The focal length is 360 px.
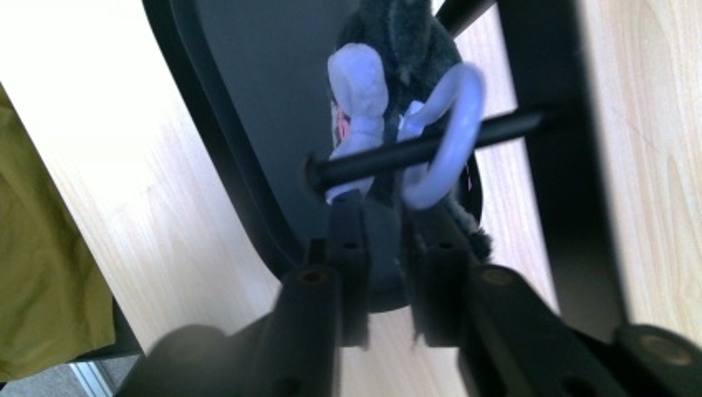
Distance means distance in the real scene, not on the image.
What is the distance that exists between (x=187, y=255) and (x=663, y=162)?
1.128 feet

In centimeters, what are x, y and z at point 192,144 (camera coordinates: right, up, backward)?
(-11.3, 3.8, -25.7)

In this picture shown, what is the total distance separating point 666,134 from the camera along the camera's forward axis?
234 millimetres

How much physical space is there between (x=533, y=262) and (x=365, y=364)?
155 millimetres

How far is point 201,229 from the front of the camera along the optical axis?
272 mm

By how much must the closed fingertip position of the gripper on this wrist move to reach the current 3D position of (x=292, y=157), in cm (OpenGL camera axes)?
(-5.0, 3.5, -14.0)

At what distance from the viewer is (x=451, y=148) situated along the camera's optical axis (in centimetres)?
8.4

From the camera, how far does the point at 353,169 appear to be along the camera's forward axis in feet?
0.307

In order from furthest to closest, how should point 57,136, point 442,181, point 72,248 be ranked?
point 72,248 → point 57,136 → point 442,181

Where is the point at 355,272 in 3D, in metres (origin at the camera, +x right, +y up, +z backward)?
(0.001, -0.016, -0.076)

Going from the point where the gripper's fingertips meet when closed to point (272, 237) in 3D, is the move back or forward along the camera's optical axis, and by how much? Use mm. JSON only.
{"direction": "forward", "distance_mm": 154}

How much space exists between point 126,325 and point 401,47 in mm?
425

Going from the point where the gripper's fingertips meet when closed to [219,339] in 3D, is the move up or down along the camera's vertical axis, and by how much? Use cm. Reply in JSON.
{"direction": "down", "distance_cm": 1.7}

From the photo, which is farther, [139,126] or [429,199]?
[139,126]

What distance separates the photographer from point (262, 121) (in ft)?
0.813

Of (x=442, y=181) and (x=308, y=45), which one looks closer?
(x=442, y=181)

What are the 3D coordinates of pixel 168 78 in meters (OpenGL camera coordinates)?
(-0.126, 0.083, -0.247)

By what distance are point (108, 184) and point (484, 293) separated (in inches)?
11.50

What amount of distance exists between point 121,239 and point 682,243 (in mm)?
413

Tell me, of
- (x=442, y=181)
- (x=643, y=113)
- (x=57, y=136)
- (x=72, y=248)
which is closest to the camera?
(x=442, y=181)

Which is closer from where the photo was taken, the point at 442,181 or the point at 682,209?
the point at 442,181

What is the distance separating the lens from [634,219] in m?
0.249

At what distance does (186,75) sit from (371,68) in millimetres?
191

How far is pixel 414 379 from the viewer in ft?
0.959

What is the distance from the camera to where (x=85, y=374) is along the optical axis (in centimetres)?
134.1

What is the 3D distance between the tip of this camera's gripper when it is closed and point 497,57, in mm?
172

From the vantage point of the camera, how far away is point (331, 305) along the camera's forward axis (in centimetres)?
6.3
